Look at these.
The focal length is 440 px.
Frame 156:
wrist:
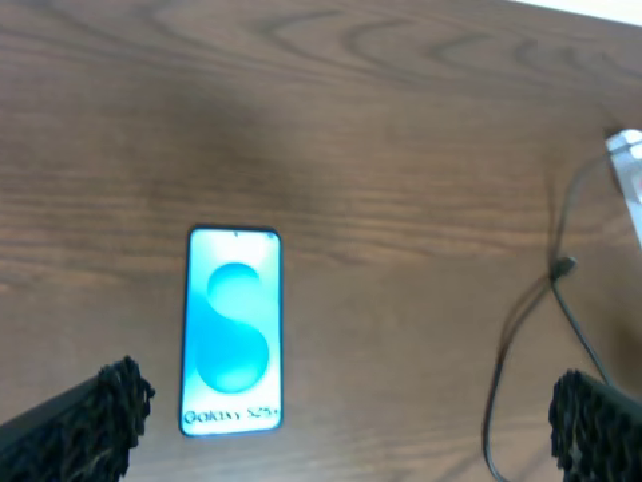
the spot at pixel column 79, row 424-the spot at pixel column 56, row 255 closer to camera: The spot at pixel column 79, row 424
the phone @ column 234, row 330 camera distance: 34.2cm
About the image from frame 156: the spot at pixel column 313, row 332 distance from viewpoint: 36.8cm
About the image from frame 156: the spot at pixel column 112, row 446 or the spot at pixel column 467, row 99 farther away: The spot at pixel column 467, row 99
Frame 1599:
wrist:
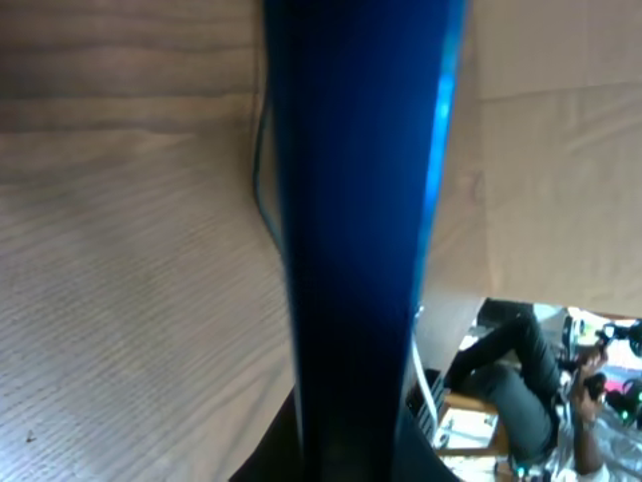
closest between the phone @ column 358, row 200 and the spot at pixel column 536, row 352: The phone @ column 358, row 200
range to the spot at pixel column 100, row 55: 21.8cm
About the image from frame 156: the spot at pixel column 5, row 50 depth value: 36.0cm
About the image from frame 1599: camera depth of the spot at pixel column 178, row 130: 25.8cm
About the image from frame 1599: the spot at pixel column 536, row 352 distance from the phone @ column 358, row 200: 212.3cm
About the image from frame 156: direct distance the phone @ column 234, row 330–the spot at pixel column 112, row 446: 25.2cm
